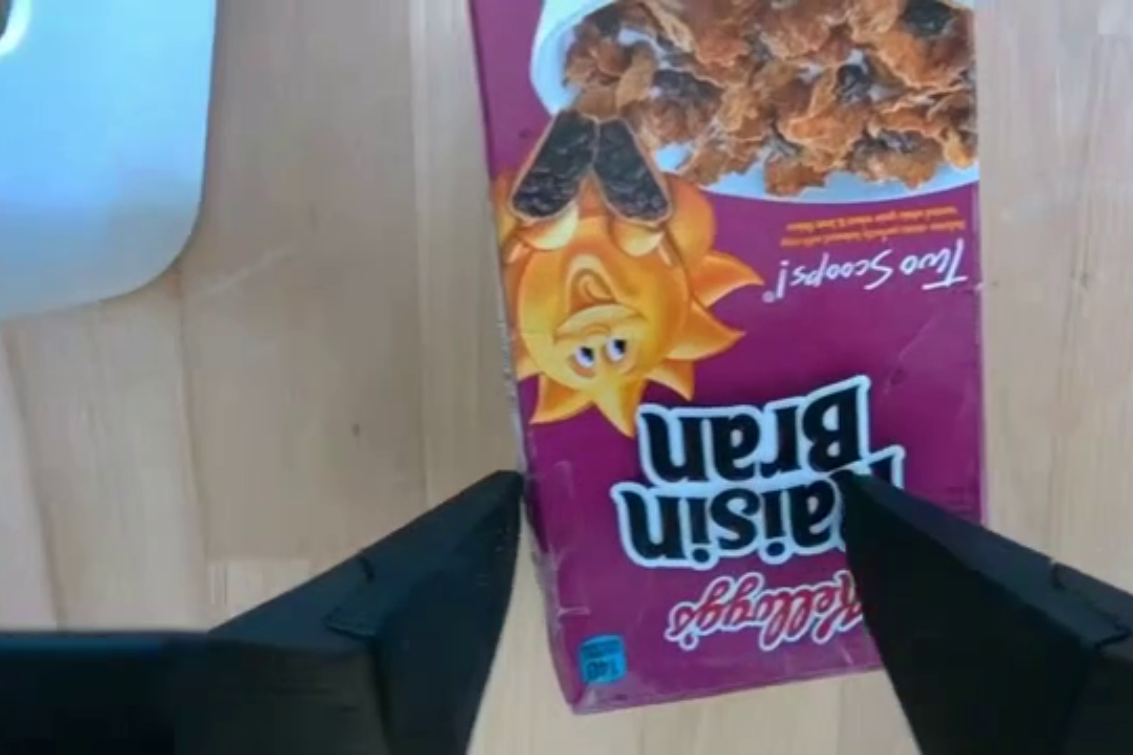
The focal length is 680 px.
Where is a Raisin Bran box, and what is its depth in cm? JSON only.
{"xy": [733, 166], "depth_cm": 9.3}
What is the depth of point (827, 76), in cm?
9.3
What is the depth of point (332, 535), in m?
0.145
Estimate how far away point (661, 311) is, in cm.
9.6
